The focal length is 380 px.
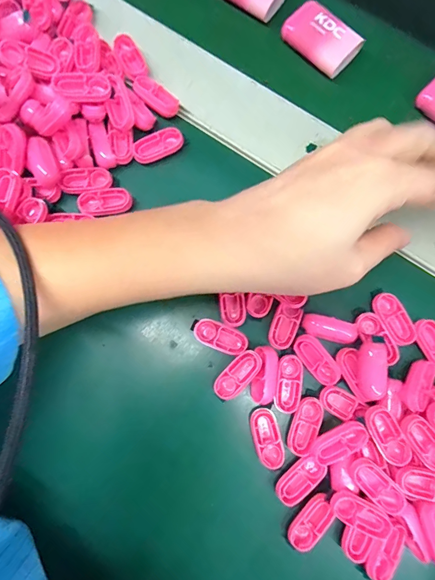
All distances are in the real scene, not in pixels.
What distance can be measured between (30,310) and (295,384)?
0.502 feet

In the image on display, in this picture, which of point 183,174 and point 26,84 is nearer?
point 26,84

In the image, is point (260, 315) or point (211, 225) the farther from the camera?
point (260, 315)

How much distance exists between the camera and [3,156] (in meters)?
0.23

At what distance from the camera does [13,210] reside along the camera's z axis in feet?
0.75

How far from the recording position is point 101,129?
0.25m

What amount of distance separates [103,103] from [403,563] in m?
0.36

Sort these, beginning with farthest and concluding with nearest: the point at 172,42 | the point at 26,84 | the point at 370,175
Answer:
the point at 172,42
the point at 26,84
the point at 370,175

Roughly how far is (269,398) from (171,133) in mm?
181

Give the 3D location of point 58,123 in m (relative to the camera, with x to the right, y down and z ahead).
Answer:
(-0.094, -0.098, 0.224)

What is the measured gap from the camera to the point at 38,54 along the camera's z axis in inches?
9.18

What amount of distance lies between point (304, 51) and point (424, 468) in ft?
0.92

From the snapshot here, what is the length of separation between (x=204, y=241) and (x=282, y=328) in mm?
90

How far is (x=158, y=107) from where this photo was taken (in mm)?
253

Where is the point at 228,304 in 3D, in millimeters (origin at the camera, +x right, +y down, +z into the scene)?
(7, 9, 239)

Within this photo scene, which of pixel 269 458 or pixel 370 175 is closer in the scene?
pixel 370 175

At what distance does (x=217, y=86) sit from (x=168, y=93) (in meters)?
0.04

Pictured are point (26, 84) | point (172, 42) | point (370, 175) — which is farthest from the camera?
point (172, 42)

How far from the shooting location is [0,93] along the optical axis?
0.701 ft

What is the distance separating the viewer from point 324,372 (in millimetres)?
234

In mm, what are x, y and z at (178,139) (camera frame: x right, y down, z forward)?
(-26, -100, 253)

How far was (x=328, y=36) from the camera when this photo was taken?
265 millimetres

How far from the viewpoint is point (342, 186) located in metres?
0.17
